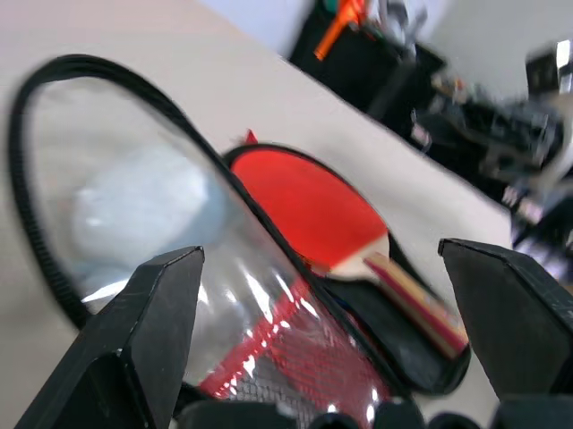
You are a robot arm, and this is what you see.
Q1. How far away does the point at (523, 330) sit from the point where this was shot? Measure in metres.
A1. 0.068 m

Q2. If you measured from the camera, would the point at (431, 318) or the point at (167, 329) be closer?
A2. the point at (167, 329)

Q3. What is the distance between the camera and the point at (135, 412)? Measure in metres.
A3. 0.062 m

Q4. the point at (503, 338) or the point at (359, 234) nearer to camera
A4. the point at (503, 338)

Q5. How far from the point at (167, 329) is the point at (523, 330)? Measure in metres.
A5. 0.071 m

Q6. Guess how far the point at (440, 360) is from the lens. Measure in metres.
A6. 0.249 m

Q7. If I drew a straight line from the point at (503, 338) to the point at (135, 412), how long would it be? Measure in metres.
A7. 0.075 m

